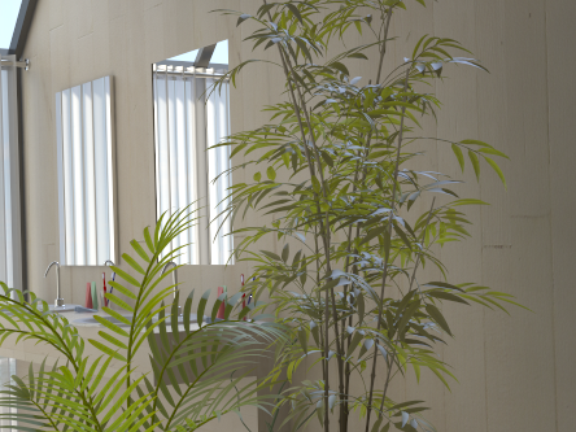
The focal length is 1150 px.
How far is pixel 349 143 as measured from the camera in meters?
2.88

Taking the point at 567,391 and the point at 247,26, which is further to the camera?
the point at 247,26

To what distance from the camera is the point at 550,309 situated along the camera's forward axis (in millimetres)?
3012

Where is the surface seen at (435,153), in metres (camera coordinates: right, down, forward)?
(0.43, -0.18, 3.39)

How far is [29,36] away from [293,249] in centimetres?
277

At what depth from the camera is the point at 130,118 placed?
5129 millimetres

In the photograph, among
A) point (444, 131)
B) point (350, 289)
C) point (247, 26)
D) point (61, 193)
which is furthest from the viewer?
point (61, 193)

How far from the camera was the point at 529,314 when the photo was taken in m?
3.07

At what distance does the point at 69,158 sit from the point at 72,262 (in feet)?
1.68

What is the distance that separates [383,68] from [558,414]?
1222 mm

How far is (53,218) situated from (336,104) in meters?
3.52

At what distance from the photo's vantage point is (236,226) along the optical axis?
4.36m

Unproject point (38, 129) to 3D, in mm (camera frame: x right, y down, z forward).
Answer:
(-1319, -458, 6072)

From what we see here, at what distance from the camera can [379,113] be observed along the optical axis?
2655 mm

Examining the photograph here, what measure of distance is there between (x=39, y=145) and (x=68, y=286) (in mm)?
808

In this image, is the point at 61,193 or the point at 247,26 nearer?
the point at 247,26

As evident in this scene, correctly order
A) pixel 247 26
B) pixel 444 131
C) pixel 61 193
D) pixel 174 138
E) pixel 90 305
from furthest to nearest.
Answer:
pixel 61 193, pixel 90 305, pixel 174 138, pixel 247 26, pixel 444 131

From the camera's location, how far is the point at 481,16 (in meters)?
3.22

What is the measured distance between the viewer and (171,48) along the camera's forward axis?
15.7 ft

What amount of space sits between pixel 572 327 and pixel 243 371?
1.37 meters

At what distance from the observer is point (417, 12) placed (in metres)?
3.46

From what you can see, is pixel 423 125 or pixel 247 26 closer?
pixel 423 125

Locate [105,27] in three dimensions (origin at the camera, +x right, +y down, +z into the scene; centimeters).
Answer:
(-84, -87, 534)
